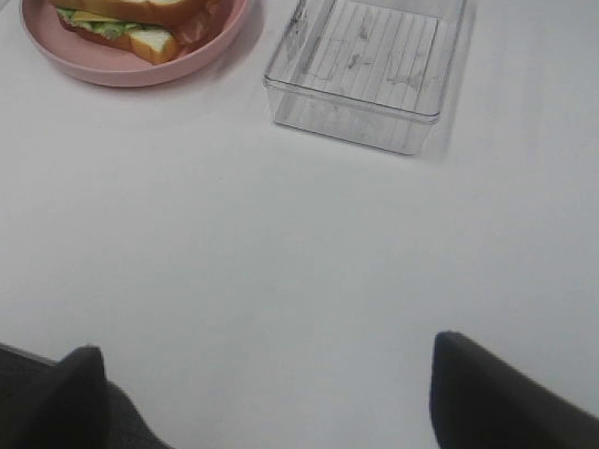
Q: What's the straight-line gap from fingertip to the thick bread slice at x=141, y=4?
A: 41.0 centimetres
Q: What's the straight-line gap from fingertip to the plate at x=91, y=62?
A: 43.4 centimetres
